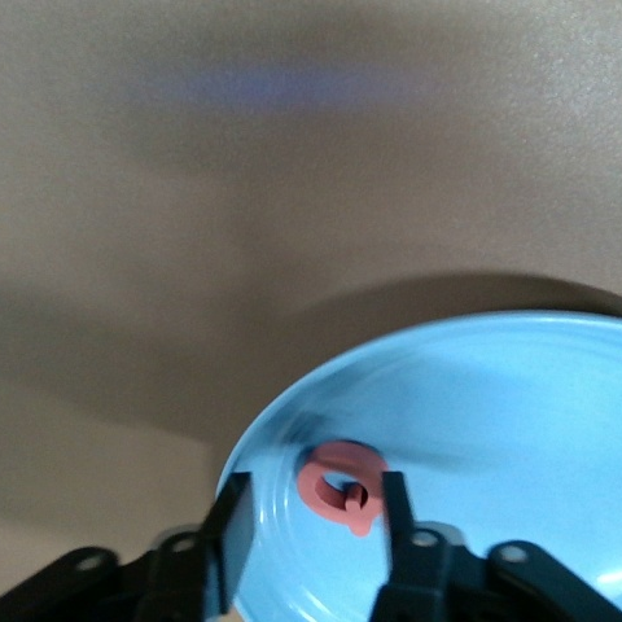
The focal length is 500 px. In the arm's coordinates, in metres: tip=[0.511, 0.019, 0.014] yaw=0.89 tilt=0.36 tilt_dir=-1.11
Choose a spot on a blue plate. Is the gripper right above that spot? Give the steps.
Blue plate: pixel (579, 429)
Going straight down, the gripper lands at: (321, 476)
Offset right in the image ~ 0.082 m
Offset up in the image ~ 0.024 m
Image right, in the arm's axes = (cos(yaw), sin(yaw)) = (cos(0.89), sin(0.89)) = (0.629, 0.777)
Image up, in the arm's axes = (-sin(yaw), cos(yaw)) = (-0.777, 0.629)
Move = offset right * image right + offset up * image up = 0.082 * (0.629, 0.777) + 0.024 * (-0.777, 0.629) = (0.033, 0.079) m
Goal = tip + move = (0.511, 0.019) + (0.033, 0.079) = (0.544, 0.098) m
Length of the move = sqrt(0.033**2 + 0.079**2) = 0.086 m
Lined up (within 0.02 m)? 0.086 >= 0.02, so no
